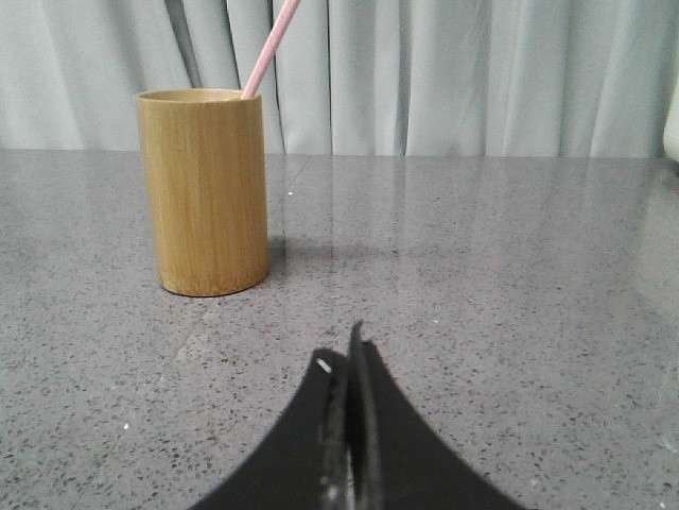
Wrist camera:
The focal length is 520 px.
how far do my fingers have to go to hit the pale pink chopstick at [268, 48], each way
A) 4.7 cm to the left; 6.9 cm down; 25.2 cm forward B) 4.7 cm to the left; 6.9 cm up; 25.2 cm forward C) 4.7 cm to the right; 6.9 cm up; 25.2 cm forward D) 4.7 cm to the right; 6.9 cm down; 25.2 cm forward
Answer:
B)
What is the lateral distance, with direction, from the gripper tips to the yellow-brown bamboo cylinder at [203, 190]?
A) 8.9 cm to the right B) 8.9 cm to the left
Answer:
B)
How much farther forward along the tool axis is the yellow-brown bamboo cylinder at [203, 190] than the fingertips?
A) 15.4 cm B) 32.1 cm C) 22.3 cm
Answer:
C)
